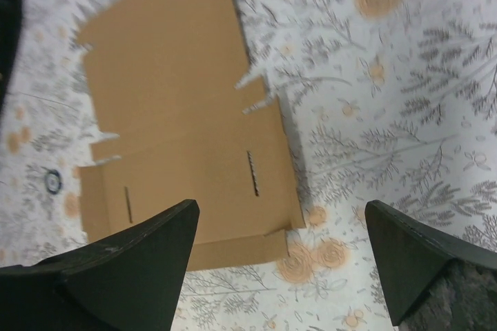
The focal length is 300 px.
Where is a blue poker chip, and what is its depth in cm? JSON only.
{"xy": [53, 183], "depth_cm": 46.7}
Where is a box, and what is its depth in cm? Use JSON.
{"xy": [203, 153], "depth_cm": 34.5}
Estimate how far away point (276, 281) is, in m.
0.319
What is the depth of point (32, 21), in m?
0.468
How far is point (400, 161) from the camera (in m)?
0.263
